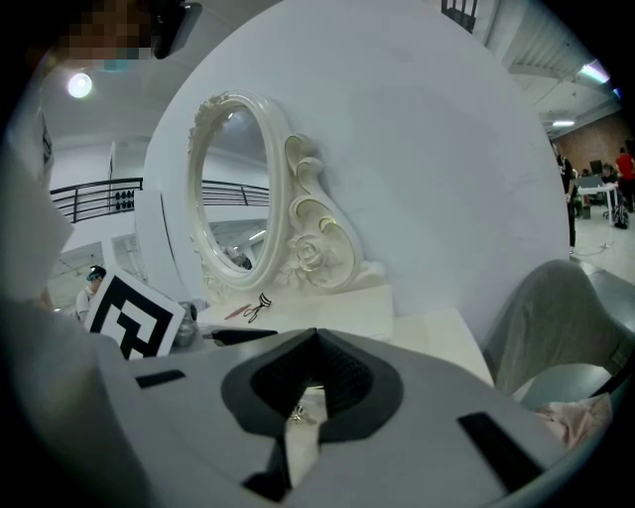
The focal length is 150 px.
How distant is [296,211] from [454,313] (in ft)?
1.172

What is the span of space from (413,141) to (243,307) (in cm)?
56.9

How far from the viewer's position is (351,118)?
22.7 centimetres

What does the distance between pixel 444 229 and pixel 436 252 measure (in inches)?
1.66

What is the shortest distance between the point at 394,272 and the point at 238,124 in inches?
23.42

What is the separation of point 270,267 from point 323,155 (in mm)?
273

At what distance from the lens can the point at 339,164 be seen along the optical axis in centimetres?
26.2

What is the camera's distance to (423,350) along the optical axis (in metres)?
0.178

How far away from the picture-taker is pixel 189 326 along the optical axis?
0.333ft

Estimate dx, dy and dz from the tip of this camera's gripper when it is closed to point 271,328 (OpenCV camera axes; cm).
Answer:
(-7.9, 7.5, 13.2)

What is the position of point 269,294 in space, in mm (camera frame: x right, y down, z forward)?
(-138, 104, 384)

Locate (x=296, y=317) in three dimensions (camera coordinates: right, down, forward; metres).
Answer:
(-0.045, 0.111, 0.258)

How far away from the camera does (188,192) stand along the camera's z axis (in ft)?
1.534

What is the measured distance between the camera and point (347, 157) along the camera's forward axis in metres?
0.253

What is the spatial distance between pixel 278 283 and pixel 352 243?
21.3cm

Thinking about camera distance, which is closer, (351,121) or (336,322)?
(336,322)

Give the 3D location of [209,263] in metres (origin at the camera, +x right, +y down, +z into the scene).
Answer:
(-0.414, 0.030, 0.484)

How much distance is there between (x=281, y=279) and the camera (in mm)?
352

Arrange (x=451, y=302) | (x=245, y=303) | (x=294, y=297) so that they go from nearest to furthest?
1. (x=451, y=302)
2. (x=294, y=297)
3. (x=245, y=303)

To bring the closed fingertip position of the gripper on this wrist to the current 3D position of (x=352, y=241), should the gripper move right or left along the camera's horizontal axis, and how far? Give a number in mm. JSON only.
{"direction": "right", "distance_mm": 61}

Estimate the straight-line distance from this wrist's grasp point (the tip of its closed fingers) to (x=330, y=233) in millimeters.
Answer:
188

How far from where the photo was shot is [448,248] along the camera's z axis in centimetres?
21.5

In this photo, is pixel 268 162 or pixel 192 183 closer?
pixel 268 162

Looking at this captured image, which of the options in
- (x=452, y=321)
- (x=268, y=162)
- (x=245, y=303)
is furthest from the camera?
(x=245, y=303)

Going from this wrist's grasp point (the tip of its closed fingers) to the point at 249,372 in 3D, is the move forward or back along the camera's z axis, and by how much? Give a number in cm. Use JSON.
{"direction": "back", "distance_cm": 5.8}

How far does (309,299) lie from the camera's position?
318 millimetres

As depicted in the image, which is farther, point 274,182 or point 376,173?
point 274,182
